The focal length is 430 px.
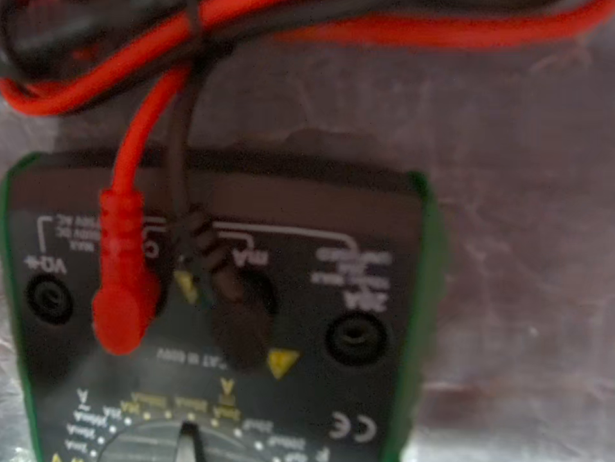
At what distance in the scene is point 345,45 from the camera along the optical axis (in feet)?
0.276

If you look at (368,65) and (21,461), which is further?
(21,461)

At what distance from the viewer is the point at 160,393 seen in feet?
0.265

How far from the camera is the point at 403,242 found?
76mm

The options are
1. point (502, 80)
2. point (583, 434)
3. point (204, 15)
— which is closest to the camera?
point (204, 15)

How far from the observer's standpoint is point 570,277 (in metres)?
0.100

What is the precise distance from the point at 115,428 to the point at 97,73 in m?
0.067

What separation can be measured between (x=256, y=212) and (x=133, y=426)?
0.163 feet

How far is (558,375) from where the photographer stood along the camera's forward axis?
0.108 meters

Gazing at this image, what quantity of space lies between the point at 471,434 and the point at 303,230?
6.9 centimetres

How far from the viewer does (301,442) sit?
85mm

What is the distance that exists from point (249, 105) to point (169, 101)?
1.6 cm

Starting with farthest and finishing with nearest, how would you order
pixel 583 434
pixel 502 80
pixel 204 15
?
1. pixel 583 434
2. pixel 502 80
3. pixel 204 15

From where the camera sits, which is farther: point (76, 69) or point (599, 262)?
point (599, 262)

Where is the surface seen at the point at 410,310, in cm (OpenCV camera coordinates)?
(1.6, 1.3, 7.9)

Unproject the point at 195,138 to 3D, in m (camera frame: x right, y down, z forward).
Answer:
(-0.023, -0.018, 0.088)

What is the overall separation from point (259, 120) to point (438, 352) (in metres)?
0.061

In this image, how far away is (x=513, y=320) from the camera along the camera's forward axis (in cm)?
10.3

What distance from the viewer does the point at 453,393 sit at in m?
0.109

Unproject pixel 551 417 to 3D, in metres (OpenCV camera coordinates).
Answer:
(0.051, 0.038, 0.111)

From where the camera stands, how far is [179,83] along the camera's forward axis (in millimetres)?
76

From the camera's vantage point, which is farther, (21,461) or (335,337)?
(21,461)

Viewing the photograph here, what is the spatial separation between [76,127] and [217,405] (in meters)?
0.062
